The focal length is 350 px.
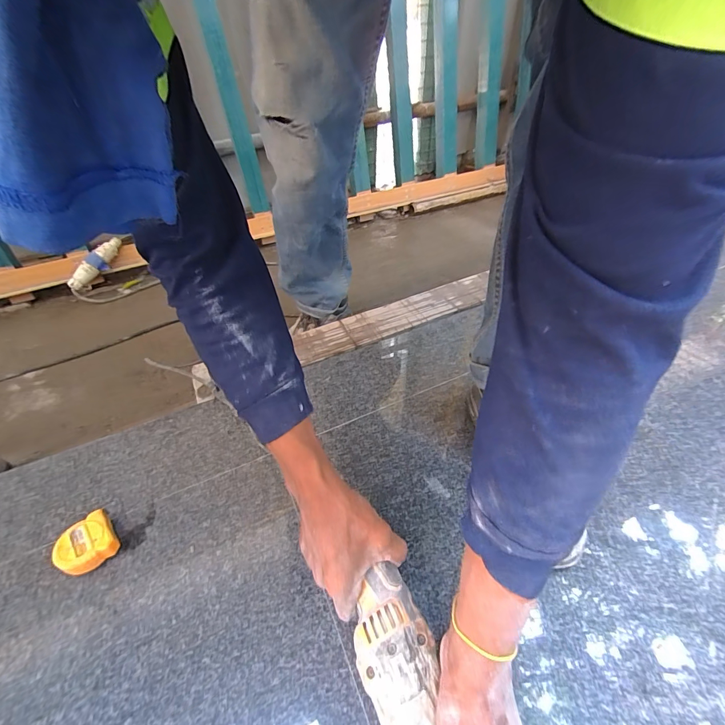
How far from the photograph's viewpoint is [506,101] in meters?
1.603

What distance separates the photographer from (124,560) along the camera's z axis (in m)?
0.424

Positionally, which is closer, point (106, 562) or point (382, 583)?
point (382, 583)

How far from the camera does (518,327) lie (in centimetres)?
19.8

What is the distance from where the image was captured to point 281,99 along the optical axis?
17.58 inches

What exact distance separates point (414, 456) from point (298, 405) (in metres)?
0.242

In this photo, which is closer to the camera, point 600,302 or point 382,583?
point 600,302

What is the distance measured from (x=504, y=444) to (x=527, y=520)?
0.044 metres

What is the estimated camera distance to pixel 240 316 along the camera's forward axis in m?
0.308

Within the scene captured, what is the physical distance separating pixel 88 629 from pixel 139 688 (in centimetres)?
9.0

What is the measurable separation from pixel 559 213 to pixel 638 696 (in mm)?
439

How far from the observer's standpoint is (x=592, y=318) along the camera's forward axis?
162 millimetres

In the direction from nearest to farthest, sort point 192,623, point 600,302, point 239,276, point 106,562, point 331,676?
point 600,302
point 239,276
point 331,676
point 192,623
point 106,562

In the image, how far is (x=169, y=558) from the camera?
0.424 metres

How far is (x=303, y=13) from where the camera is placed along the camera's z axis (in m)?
0.399

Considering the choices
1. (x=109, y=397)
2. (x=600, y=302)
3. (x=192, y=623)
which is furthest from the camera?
(x=109, y=397)

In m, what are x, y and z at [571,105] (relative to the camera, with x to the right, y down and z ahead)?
(0.080, -0.099, 0.135)

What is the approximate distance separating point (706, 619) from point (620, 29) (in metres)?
0.516

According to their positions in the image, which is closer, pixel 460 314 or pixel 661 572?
pixel 661 572

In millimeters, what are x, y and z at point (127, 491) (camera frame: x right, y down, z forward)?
(-327, 180, 488)

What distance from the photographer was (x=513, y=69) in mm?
1500

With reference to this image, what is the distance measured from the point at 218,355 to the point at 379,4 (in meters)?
0.449

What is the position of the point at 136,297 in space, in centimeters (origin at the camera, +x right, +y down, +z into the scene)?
(-71.2, -20.6, 110.5)
